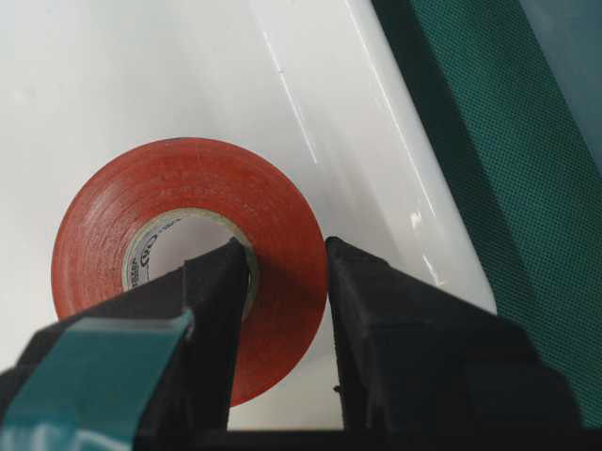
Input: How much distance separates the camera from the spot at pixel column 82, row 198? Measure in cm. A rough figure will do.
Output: 14 cm.
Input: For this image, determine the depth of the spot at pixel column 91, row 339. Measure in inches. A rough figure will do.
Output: 3 in.
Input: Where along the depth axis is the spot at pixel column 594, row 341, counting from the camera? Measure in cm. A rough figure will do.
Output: 23 cm.
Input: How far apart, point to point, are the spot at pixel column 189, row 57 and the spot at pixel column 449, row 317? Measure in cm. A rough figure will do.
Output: 16 cm.
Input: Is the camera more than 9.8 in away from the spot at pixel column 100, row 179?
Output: No.
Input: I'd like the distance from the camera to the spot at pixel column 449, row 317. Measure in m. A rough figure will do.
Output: 0.09 m.
